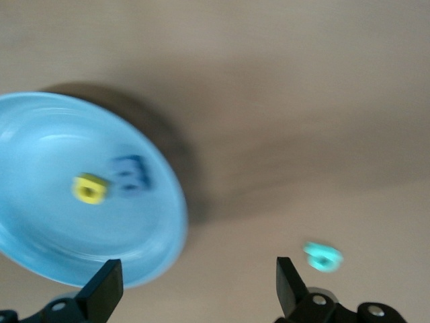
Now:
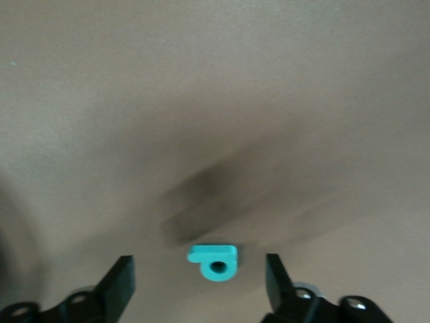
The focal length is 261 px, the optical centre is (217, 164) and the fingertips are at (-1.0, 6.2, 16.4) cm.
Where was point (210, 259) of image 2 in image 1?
[319, 254]
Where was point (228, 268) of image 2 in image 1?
[330, 263]
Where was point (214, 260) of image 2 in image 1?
[322, 256]
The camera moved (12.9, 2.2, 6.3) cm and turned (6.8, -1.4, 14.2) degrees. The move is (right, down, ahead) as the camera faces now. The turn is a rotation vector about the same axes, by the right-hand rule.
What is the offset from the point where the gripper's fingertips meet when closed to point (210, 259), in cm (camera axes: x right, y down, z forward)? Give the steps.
Match in image 1: (319, 254)
Lens distortion: small
With the camera's turn undone = (319, 254) rotated by (-6.8, 1.4, -14.2) degrees = (355, 260)
Shift in x = 355 - 210 = 145 px
Pixels from centre = 355 - 217 = 138 px
Depth = (focal length * move right - pixels from centre * move ahead) / shift = (261 * 12.9 - 138 * 6.3) / 145 = (3366.9 - 869.4) / 145 = 2497.5 / 145 = 17.2 cm
Right of the camera = (x - centre x) * depth / focal length = (210 - 217) * 17.2 / 261 = -0.5 cm
Down from the camera = (y - centre y) * depth / focal length = (259 - 164) * 17.2 / 261 = 6.3 cm
From the fingertips = (right, down, depth) - fingertips = (-0.5, 6.3, 17.2) - (-1.0, 6.2, 16.4) = (0.5, 0.1, 0.8) cm
Is that point where the fingertips would close? maybe
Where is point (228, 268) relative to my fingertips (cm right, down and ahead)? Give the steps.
Match in image 1: (330, 263)
Lens distortion: small
With the camera's turn undone = (330, 263) rotated by (-6.8, 1.4, -14.2) degrees = (369, 267)
Shift in x = 369 - 228 = 141 px
Pixels from centre = 369 - 217 = 152 px
Depth = (focal length * move right - pixels from centre * move ahead) / shift = (261 * 12.9 - 152 * 6.3) / 141 = (3366.9 - 957.6) / 141 = 2409.3 / 141 = 17.1 cm
Right of the camera = (x - centre x) * depth / focal length = (228 - 217) * 17.1 / 261 = 0.7 cm
Down from the camera = (y - centre y) * depth / focal length = (268 - 164) * 17.1 / 261 = 6.8 cm
From the fingertips = (right, down, depth) - fingertips = (0.7, 6.8, 17.1) - (-1.0, 6.2, 16.4) = (1.7, 0.6, 0.7) cm
Is that point where the fingertips would close? maybe
